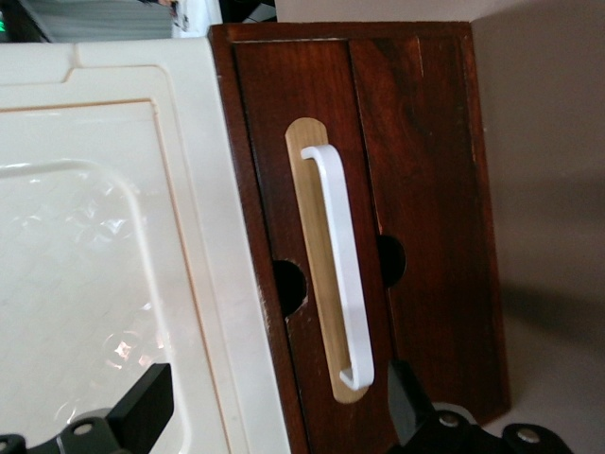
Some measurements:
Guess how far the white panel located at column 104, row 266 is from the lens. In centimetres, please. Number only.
21
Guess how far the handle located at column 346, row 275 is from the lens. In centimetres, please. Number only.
23
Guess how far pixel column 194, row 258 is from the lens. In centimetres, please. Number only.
23
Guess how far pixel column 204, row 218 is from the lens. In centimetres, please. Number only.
23
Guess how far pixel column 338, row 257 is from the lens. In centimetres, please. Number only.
23
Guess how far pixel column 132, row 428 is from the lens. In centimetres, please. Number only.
11
